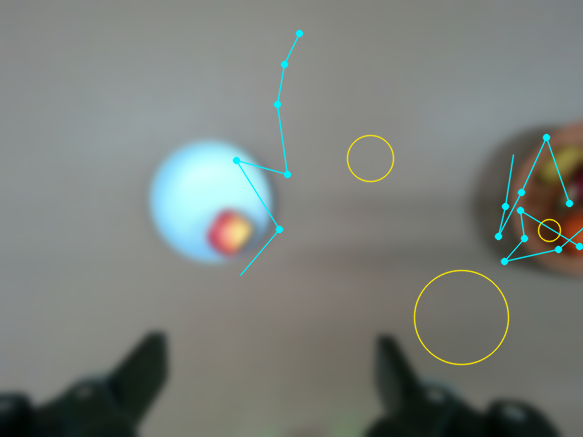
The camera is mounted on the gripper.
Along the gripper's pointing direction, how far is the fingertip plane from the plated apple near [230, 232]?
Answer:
~0.381 m
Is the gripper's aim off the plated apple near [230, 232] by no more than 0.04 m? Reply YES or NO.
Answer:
NO
